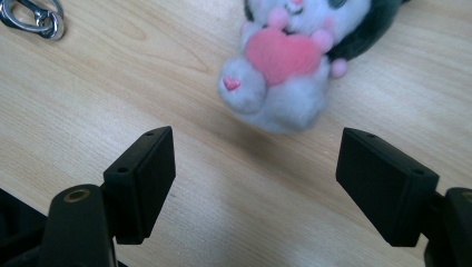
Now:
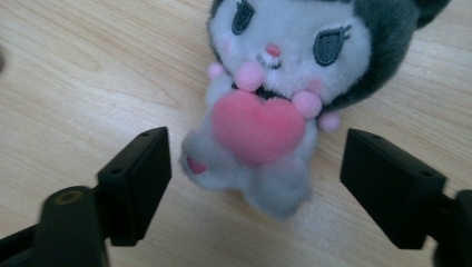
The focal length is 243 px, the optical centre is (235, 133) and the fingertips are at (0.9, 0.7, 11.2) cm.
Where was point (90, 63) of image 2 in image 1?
[138, 34]
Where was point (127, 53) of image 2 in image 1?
[170, 27]
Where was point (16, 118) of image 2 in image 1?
[66, 77]
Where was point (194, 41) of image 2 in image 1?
[226, 20]
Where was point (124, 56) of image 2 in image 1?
[167, 29]
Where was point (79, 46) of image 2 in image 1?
[131, 20]
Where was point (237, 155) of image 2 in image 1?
[265, 71]
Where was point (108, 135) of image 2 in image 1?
[144, 92]
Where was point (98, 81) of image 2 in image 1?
[142, 48]
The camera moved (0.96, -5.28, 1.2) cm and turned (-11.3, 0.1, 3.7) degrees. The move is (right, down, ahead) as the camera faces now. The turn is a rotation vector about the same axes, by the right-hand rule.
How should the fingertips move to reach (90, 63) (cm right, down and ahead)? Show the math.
Same point in image 1: (138, 34)
Lens distortion: small
Without the rotation = (138, 34) rotated by (11.3, -0.1, -3.7) degrees = (119, -20)
Parallax in y = -20 − 63 = -83 px
Pixels from centre = -20 − 133 = -153 px
Depth = (focal length × move down − pixels from centre × move ahead) / parallax = (243 × (-5.28) − (-153) × 1.2) / (-83) = (-1283.04 − (-183.6)) / (-83) = -1099.44 / (-83) = 13.2 cm
Right of the camera = (x − centre x) × depth / focal length = (90 − 235) × 13.2 / 243 = -7.9 cm
Down from the camera = (y − centre y) × depth / focal length = (63 − 133) × 13.2 / 243 = -3.8 cm
Offset = (right, down, depth) − fingertips = (-7.9, -3.8, 13.2) − (0.9, 0.7, 11.2) = (-8.8, -4.5, 2.0) cm
Would the fingertips close on that exact spot? no
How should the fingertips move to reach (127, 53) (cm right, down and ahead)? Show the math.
Same point in image 1: (170, 27)
Lens distortion: small
Without the rotation = (170, 27) rotated by (11.3, -0.1, -3.7) degrees = (153, -31)
Parallax in y = -31 − 53 = -84 px
Pixels from centre = -31 − 133 = -164 px
Depth = (focal length × move down − pixels from centre × move ahead) / parallax = (243 × (-5.28) − (-164) × 1.2) / (-84) = (-1283.04 − (-196.8)) / (-84) = -1086.24 / (-84) = 12.9 cm
Right of the camera = (x − centre x) × depth / focal length = (127 − 235) × 12.9 / 243 = -5.7 cm
Down from the camera = (y − centre y) × depth / focal length = (53 − 133) × 12.9 / 243 = -4.2 cm
Offset = (right, down, depth) − fingertips = (-5.7, -4.2, 12.9) − (0.9, 0.7, 11.2) = (-6.6, -4.9, 1.7) cm
Would the fingertips close on that exact spot? no
